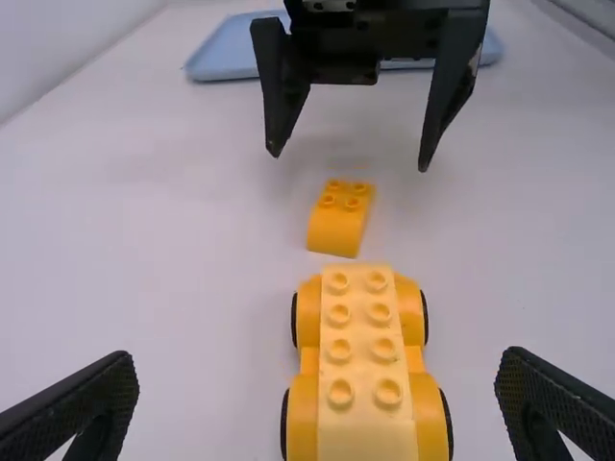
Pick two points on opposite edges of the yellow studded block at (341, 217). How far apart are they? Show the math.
Physical size: about 3.3 cm
Endpoints: (313, 210), (366, 224)
Apparent size = sqrt((366 - 313)^2 + (224 - 210)^2) = 55 px
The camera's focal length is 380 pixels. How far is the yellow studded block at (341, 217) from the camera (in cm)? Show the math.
Distance = focal length * physical size / apparent size = 380 * 3.3 / 55 = 22.8 cm
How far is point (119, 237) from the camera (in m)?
0.258
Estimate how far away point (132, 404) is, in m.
0.093
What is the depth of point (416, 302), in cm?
16.1
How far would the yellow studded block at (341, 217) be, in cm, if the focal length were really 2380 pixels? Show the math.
Distance = focal length * physical size / apparent size = 2380 * 3.3 / 55 = 142.8 cm
